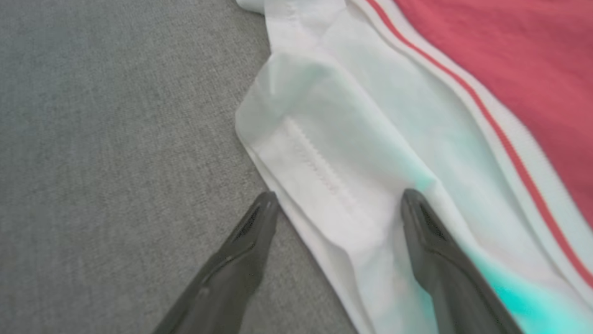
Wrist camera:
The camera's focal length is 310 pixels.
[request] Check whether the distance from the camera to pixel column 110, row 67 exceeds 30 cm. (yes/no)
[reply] no
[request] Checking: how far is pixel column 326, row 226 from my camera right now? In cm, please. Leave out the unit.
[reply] 9.5
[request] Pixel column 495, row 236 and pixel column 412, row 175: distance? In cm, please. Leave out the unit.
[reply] 3.0
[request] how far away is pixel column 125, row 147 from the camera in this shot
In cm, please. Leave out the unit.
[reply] 11.8
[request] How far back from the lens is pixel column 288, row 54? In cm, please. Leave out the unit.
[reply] 11.5
